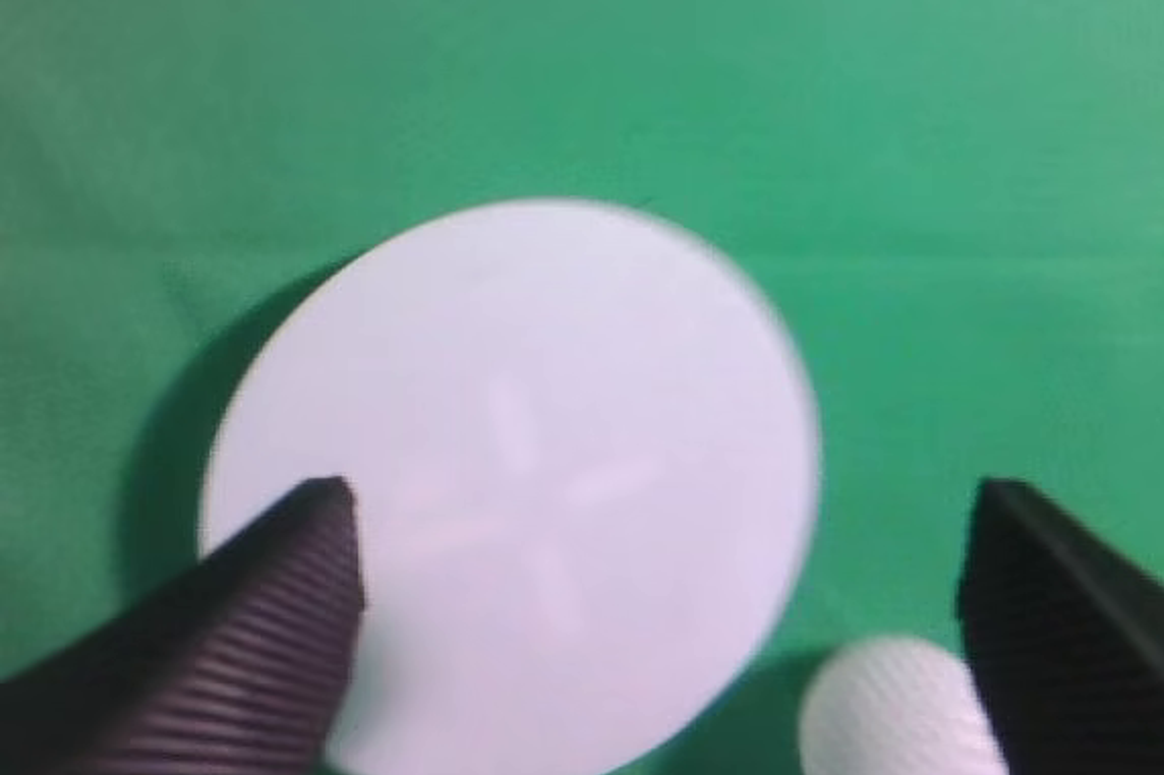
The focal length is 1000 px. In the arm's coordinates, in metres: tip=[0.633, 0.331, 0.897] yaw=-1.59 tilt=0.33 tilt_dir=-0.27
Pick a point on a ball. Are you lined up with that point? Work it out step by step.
Ball: pixel (888, 747)
Going straight down, the gripper lands at: (628, 425)
Gap right in the image ~ 0.052 m
Gap up in the image ~ -0.063 m
Image right, in the arm's axes = (cos(yaw), sin(yaw)) = (cos(-1.59), sin(-1.59)) = (-0.019, -1.000)
Image up, in the arm's axes = (-sin(yaw), cos(yaw)) = (1.000, -0.019)
Move = gap right * image right + gap up * image up = 0.052 * (-0.019, -1.000) + (-0.063) * (1.000, -0.019) = (-0.064, -0.051) m
Goal = tip + move = (0.633, 0.331) + (-0.064, -0.051) = (0.569, 0.280) m
Distance to move = sqrt((-0.064)**2 + (-0.051)**2) = 0.082 m
Lined up (within 0.02 m)? 0.082 >= 0.02, so no
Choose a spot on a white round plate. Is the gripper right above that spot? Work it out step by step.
White round plate: pixel (558, 401)
Going straight down, the gripper lands at: (628, 425)
Gap right in the image ~ -0.014 m
Gap up in the image ~ 0.006 m
Image right, in the arm's axes = (cos(yaw), sin(yaw)) = (cos(-1.59), sin(-1.59)) = (-0.019, -1.000)
Image up, in the arm's axes = (-sin(yaw), cos(yaw)) = (1.000, -0.019)
Move = gap right * image right + gap up * image up = -0.014 * (-0.019, -1.000) + 0.006 * (1.000, -0.019) = (0.006, 0.014) m
Goal = tip + move = (0.633, 0.331) + (0.006, 0.014) = (0.639, 0.345) m
Distance to move = sqrt(0.006**2 + 0.014**2) = 0.015 m
Lined up (within 0.02 m)? 0.015 < 0.02, so yes
